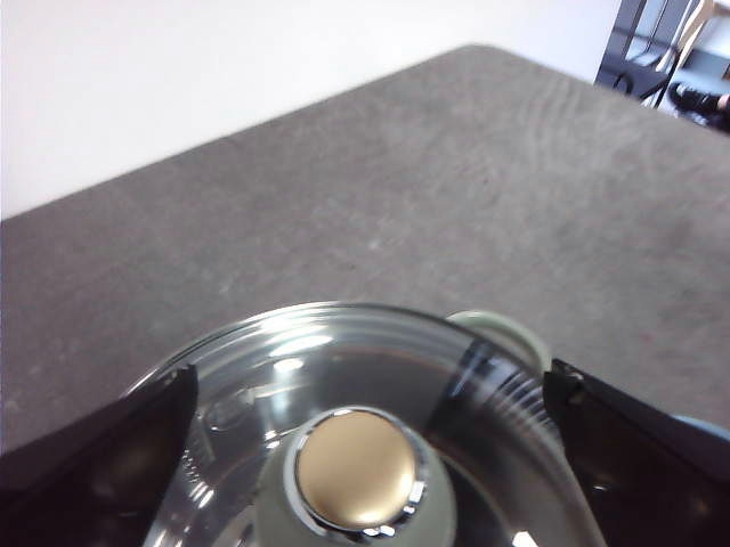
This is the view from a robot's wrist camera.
pixel (572, 41) or pixel (289, 501) in front ... pixel (289, 501)
d(the knob at (355, 470), pixel (572, 41)) (centimetres) ... 139
closer: the knob at (355, 470) or pixel (108, 83) ... knob at (355, 470)
pixel (188, 66) z distance from camera (centimetres) ... 61
camera range to pixel (655, 307) (centimetres) ... 50
distance from camera to pixel (226, 105) (centimetres) ... 68
pixel (0, 246) camera range (centimetres) ... 52
distance between pixel (655, 307) and pixel (0, 246) (centimetres) ... 65
